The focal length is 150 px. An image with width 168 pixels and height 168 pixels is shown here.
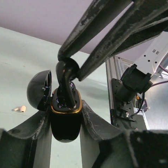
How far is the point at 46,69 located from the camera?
561 mm

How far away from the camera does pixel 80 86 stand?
55.6cm

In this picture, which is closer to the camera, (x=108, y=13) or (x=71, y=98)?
(x=108, y=13)

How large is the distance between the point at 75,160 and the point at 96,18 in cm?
35.6

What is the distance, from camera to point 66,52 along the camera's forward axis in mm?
86

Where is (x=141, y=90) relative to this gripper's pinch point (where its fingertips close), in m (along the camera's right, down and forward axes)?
(0.194, 0.001, 0.335)

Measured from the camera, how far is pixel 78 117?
0.102 meters

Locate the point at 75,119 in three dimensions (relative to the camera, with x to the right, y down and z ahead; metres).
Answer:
(-0.006, 0.024, 0.101)

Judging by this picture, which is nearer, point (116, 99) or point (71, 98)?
point (71, 98)

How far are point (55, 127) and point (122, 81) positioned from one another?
429 millimetres

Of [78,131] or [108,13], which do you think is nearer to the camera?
[108,13]

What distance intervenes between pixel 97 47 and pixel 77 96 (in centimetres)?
4.4

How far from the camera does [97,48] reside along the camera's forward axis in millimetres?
81

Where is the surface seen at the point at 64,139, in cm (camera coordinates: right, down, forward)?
(-1.3, 3.8, 10.3)

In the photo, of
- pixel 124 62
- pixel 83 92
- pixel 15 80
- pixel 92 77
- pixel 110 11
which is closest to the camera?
pixel 110 11

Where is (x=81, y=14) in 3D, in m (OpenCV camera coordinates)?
(-0.010, -0.315, 0.680)

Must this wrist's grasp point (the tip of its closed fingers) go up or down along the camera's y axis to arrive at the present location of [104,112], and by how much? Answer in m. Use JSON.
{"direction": "down", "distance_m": 0.074}

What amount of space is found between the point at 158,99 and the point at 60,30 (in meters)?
0.541

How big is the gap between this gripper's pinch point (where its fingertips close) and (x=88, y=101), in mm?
370

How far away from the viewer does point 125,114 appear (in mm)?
512

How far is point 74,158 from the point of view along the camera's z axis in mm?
360

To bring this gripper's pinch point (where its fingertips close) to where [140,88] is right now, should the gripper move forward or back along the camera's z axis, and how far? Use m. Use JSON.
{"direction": "forward", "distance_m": 0.331}

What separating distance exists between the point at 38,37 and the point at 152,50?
0.550 meters

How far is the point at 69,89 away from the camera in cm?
9.6

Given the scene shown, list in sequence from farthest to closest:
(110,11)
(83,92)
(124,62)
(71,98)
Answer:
(124,62), (83,92), (71,98), (110,11)

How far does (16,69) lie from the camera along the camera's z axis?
507 millimetres

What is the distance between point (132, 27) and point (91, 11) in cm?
2.2
